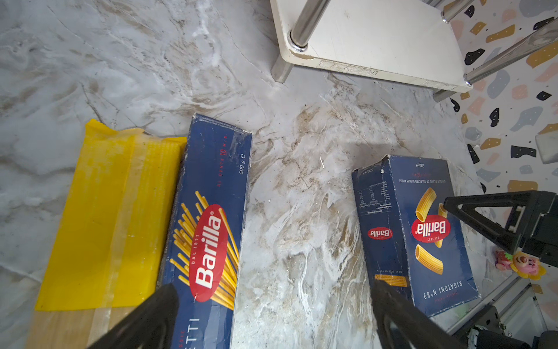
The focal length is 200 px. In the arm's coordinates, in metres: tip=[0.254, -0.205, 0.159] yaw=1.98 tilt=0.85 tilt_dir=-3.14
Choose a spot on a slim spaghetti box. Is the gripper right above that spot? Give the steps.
Slim spaghetti box: pixel (200, 261)
Where the gripper would land: (229, 268)
Error right in the picture ≈ -0.028 m
Error up in the picture ≈ 0.007 m
Picture right, in the arm's axes = (cos(yaw), sin(yaw)) = (cos(1.98), sin(1.98)) = (-0.398, 0.917)
Picture up, in the arm's axes = (-sin(yaw), cos(yaw)) = (-0.917, -0.398)
Move = error right × picture right + error up × picture up = -0.028 × (-0.398, 0.917) + 0.007 × (-0.917, -0.398) = (0.005, -0.028) m
New position = tip + move = (0.254, -0.205) + (0.005, -0.028) = (0.259, -0.233) m
Length of the move = √(0.005² + (-0.028)²) = 0.028 m
Lined up (within 0.02 m)? 0.028 ≥ 0.02, so no
